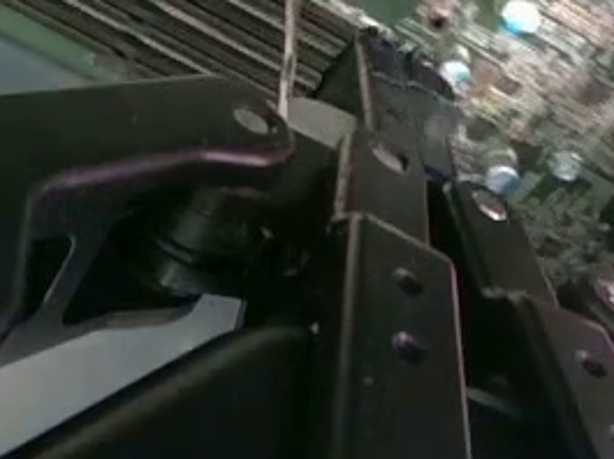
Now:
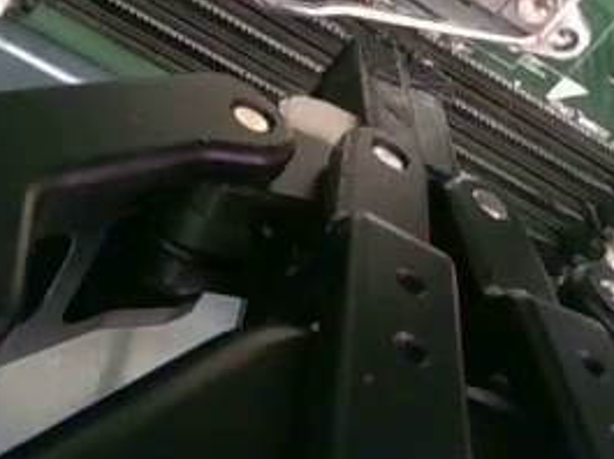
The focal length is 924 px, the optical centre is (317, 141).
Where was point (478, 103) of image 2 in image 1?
[264, 5]
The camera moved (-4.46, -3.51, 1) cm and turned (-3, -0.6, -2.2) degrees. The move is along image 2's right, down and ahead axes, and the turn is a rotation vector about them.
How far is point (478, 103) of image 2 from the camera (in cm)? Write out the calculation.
Same point in image 1: (264, 5)
Lens distortion: small
Without the rotation = (264, 5) rotated by (3, 0.6, 2.2) degrees = (279, -47)
Shift in x = 279 - 478 = -199 px
Pixels from centre = 279 - 317 = -38 px
Depth = (focal length · move right - pixels from centre · move ahead) / shift = (924 · (-4.46) - (-38) · 1) / (-199) = (-4121.04 - (-38)) / (-199) = -4083.04 / (-199) = 20.5 cm
